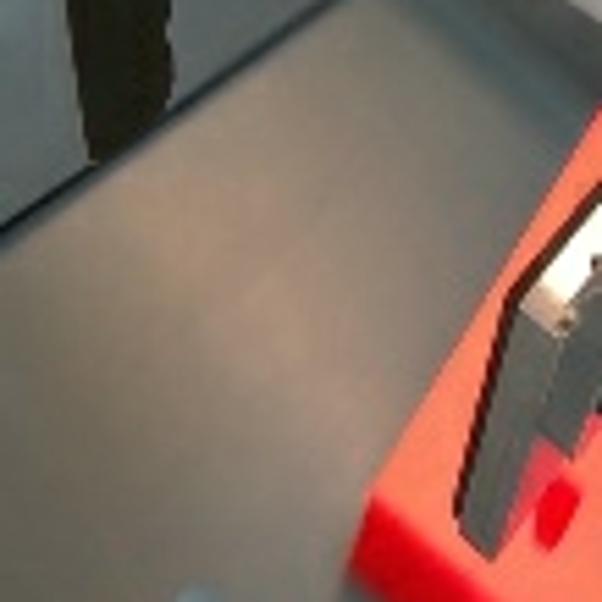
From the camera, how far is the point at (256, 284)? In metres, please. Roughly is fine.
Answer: 0.44 m
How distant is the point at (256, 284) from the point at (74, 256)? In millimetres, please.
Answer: 92 mm
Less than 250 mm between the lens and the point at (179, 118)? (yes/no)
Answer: no
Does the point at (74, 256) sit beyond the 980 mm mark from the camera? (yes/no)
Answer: no
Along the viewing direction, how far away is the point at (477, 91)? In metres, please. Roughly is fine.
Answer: 0.54 m
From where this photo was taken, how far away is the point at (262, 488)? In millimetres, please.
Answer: 385 mm
